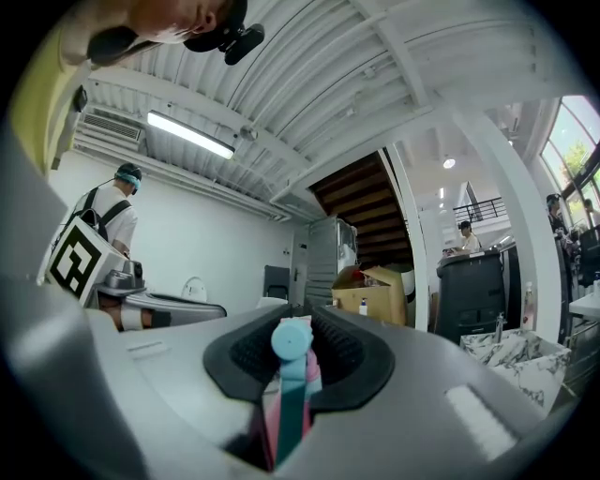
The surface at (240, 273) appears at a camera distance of 2.59 metres.
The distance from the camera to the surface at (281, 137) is 1.66 metres.
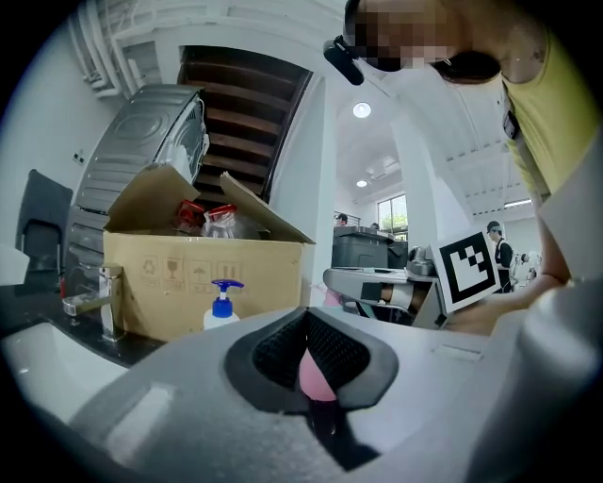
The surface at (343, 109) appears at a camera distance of 2.59 metres.
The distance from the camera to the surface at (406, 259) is 1.13 metres.
